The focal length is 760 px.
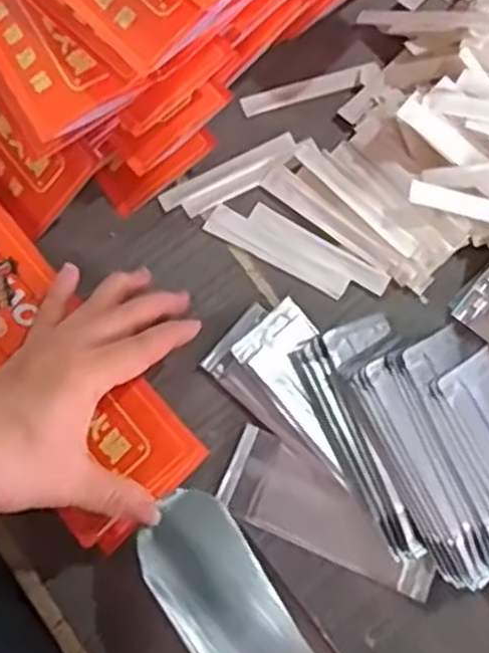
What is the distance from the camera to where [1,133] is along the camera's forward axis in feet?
1.443

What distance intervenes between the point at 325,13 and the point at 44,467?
321mm

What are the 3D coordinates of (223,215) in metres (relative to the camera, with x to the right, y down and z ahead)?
(-0.013, -0.070, 0.460)

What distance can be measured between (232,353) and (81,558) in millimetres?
139

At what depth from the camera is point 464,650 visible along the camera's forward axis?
44.4 cm

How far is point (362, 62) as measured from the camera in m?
0.480

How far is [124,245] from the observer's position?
46.3cm

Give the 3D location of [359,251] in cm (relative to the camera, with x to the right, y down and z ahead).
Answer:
(6.9, -4.8, 46.1)

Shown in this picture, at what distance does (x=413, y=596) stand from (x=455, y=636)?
3.0 cm

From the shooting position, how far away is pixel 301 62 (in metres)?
0.476

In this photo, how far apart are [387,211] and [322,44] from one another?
0.122 m

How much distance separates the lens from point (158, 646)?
43.5cm

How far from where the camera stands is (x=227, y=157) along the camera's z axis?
0.467 metres

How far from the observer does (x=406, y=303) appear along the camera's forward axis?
1.512 ft

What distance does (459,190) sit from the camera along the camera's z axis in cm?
44.4

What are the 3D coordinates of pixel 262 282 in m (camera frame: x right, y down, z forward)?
(0.010, -0.029, 0.458)

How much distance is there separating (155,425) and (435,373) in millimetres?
156
